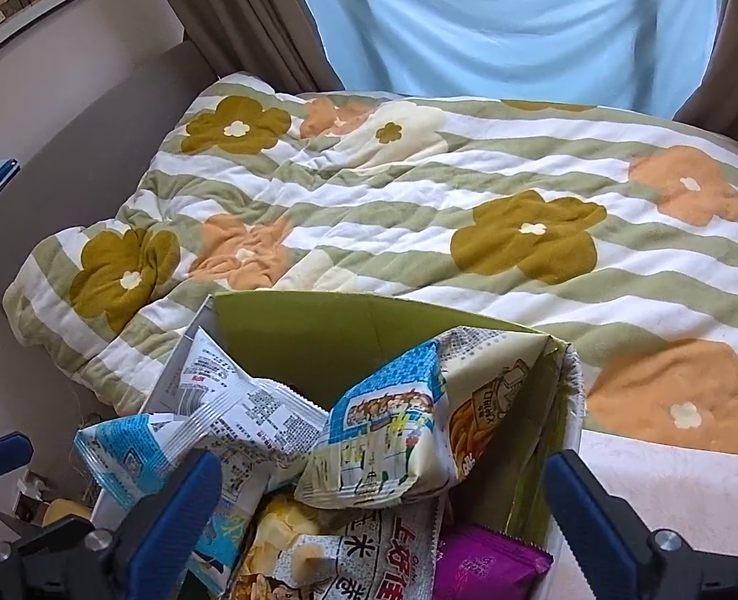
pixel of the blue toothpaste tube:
no blue toothpaste tube in view
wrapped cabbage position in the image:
wrapped cabbage not found
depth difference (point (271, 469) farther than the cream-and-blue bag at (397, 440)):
4.6 centimetres
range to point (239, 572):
15.8 centimetres
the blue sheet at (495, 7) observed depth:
90.6 centimetres
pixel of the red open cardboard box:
no red open cardboard box in this image
